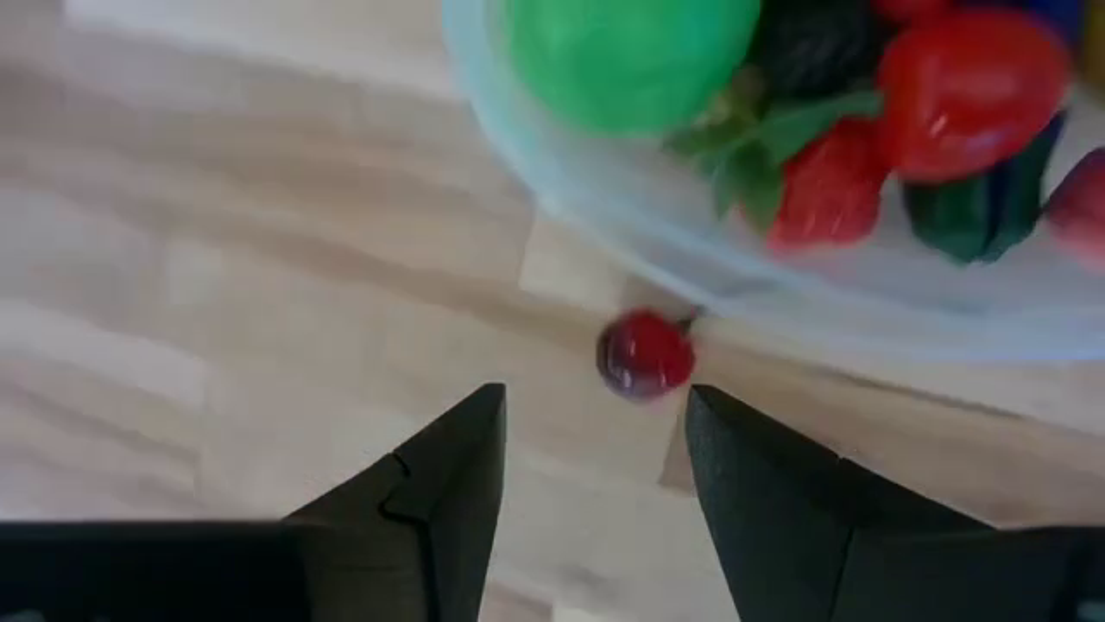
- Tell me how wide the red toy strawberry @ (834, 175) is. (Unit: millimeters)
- Best guess: 17 millimeters.
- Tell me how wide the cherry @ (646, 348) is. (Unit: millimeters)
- Best guess: 24 millimeters.
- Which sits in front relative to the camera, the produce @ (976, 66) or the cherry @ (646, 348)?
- That's the produce.
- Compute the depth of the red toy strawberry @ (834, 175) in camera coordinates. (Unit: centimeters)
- Roughly 9.8 centimeters.
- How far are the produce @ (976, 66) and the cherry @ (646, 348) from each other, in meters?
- My estimate is 0.078 meters.
